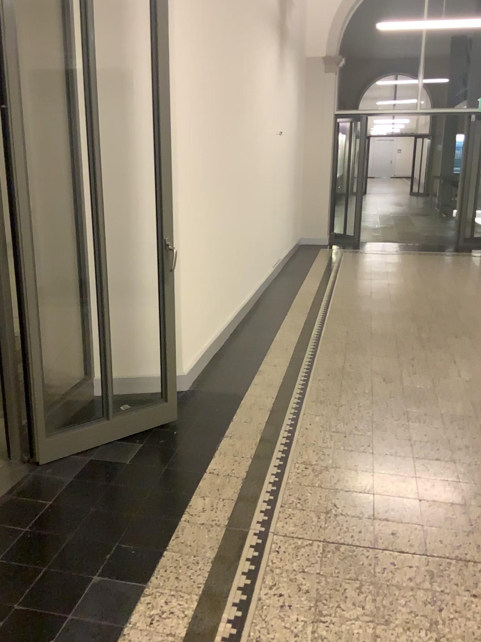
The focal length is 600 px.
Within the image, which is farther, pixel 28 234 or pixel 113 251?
pixel 113 251

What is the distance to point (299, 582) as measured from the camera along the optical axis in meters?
2.22

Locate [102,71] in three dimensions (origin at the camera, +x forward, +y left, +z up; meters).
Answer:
(3.35, 0.78, 1.40)

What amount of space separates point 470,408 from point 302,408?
3.38ft

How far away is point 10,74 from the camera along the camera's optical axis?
250 centimetres

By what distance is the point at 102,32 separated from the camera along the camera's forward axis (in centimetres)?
330

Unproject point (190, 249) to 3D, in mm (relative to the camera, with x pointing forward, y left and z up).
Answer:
(4058, 337, 486)

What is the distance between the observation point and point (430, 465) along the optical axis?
10.0ft

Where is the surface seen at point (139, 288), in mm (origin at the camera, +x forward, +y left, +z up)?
(3694, 622, 198)

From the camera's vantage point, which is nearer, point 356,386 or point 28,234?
point 28,234

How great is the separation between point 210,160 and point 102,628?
320 cm

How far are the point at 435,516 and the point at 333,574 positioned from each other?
2.03ft

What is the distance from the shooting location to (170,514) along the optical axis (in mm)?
2616

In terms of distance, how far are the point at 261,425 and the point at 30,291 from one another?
59.0 inches

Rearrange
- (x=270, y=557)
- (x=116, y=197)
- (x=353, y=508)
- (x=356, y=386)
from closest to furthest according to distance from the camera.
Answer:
1. (x=270, y=557)
2. (x=353, y=508)
3. (x=116, y=197)
4. (x=356, y=386)

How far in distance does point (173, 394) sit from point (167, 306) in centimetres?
53

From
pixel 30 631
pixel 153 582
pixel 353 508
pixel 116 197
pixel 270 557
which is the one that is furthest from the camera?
pixel 116 197

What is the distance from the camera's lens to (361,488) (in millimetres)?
2839

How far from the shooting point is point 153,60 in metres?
2.94

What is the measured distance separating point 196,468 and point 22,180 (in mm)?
1583

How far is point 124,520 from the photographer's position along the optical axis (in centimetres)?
256

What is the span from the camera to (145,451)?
315 centimetres
